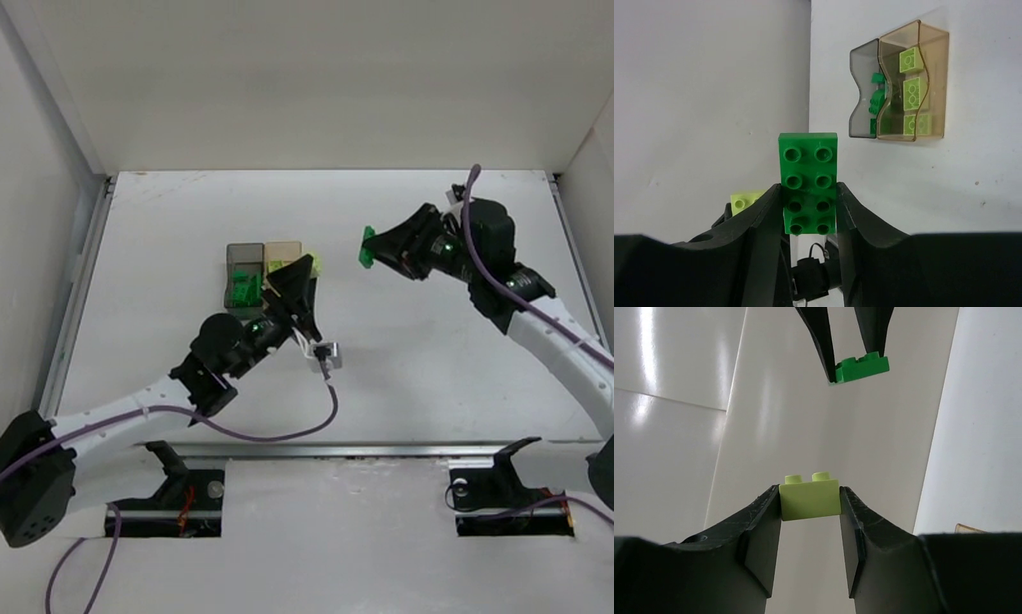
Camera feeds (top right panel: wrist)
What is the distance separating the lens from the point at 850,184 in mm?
596

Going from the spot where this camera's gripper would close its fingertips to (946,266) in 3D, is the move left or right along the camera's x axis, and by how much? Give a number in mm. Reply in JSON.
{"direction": "right", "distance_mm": 21}

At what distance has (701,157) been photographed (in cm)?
72.7

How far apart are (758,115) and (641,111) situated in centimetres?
31.0

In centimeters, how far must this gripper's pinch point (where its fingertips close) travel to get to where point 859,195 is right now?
43.6

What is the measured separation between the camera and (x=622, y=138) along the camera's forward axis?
632mm

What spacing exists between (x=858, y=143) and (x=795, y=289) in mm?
338

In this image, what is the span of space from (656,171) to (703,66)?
1.035 ft

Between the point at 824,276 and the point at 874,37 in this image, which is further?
the point at 824,276

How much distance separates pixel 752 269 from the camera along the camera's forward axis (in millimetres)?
79

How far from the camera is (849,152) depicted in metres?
0.60

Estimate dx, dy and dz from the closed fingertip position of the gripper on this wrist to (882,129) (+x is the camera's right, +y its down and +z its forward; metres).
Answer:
(0.107, -0.061, 0.260)

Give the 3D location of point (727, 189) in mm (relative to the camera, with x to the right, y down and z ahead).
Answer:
(-282, 103, 770)

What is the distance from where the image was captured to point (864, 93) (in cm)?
48.0

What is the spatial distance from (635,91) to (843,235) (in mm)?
741

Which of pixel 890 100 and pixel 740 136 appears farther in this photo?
pixel 740 136

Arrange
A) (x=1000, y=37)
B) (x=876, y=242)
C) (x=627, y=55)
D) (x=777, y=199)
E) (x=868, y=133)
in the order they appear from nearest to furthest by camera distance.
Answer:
(x=876, y=242) < (x=777, y=199) < (x=1000, y=37) < (x=868, y=133) < (x=627, y=55)

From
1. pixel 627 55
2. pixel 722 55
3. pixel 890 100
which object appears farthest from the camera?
pixel 722 55

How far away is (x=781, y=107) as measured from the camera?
0.83 m

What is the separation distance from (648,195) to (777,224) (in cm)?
70.6

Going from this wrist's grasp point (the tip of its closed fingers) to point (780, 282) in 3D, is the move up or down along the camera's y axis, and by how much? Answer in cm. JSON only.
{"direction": "down", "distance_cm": 11.0}

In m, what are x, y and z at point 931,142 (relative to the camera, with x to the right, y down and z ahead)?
(0.174, -0.020, 0.390)

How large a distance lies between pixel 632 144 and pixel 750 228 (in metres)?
0.73

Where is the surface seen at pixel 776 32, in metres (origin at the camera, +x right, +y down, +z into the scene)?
(-0.139, -0.396, 0.808)

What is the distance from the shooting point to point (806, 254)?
84.9 centimetres

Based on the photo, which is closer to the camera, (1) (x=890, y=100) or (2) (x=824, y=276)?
(1) (x=890, y=100)

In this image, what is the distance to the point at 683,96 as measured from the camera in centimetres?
69.1
